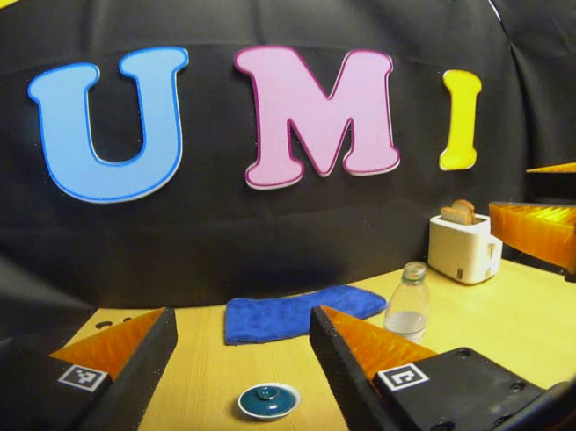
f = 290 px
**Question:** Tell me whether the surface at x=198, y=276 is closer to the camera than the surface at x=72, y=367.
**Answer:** no

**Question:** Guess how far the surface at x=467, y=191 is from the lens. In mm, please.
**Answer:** about 672 millimetres

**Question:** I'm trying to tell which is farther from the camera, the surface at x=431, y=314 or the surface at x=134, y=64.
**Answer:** the surface at x=431, y=314

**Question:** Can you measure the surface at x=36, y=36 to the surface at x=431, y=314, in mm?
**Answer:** about 1098 millimetres

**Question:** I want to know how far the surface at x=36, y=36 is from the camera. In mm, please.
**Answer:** about 274 millimetres

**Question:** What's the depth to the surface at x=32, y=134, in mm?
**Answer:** about 341 millimetres

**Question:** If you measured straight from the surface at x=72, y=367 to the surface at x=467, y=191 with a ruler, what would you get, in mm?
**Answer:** about 853 millimetres

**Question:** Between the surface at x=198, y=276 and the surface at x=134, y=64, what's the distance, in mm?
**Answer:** about 518 millimetres

